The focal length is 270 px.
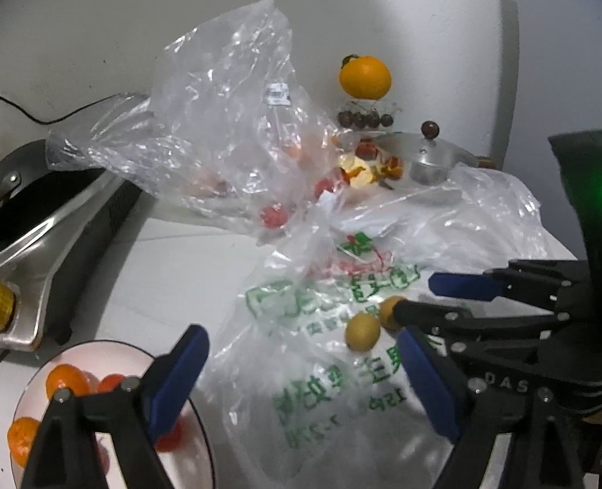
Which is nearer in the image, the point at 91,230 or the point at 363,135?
the point at 91,230

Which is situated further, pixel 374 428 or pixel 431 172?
pixel 431 172

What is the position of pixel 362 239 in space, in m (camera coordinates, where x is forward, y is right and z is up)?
(0.223, 0.052, 0.004)

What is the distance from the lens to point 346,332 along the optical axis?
0.17m

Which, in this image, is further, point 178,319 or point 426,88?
point 426,88

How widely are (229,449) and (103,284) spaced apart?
0.23m

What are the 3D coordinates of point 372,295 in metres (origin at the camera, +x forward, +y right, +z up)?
(0.221, 0.062, -0.043)

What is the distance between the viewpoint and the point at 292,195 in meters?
0.29

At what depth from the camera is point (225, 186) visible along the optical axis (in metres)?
0.28

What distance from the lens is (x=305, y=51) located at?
1.491 ft

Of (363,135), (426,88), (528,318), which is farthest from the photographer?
(426,88)

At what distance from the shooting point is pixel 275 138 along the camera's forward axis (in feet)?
0.90

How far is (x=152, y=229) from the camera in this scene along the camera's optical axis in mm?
319

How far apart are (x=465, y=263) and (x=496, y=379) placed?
0.18m

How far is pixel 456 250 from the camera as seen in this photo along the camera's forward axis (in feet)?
0.75

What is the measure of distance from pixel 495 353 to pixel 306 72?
22.63 inches

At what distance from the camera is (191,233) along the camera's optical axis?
30.7 centimetres

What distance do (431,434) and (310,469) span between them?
77 mm

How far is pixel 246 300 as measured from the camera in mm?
208

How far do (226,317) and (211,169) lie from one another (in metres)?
0.16

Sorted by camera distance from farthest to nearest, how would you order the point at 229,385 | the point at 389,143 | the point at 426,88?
the point at 426,88
the point at 389,143
the point at 229,385

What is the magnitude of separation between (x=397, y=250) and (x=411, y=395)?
125 mm

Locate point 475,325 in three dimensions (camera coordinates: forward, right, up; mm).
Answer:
(103, 83, -37)
